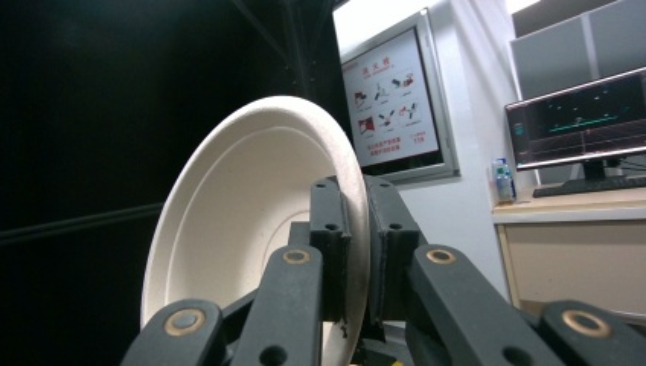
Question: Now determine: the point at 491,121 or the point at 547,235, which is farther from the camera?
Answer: The point at 491,121.

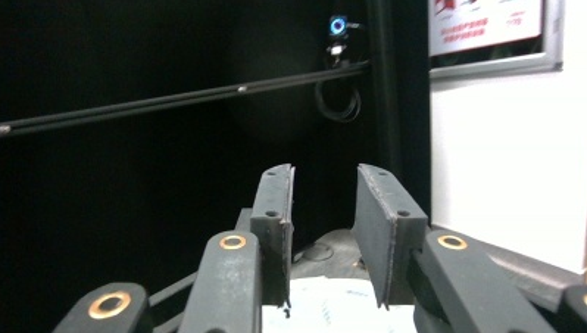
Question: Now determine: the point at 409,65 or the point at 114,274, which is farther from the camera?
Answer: The point at 409,65.

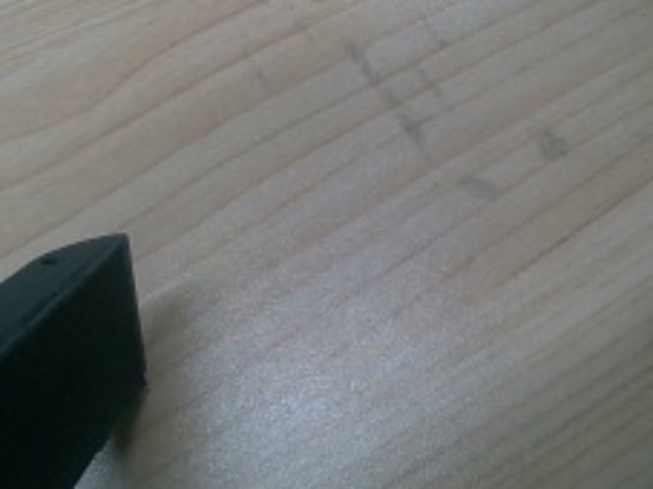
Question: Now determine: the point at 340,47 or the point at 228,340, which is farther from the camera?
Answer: The point at 340,47.

